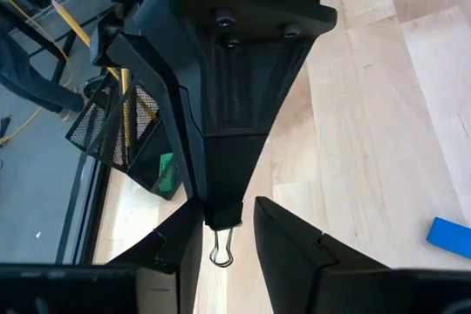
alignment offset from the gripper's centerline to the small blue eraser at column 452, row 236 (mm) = right by 166, down by 64
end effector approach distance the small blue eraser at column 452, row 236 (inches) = 2.8
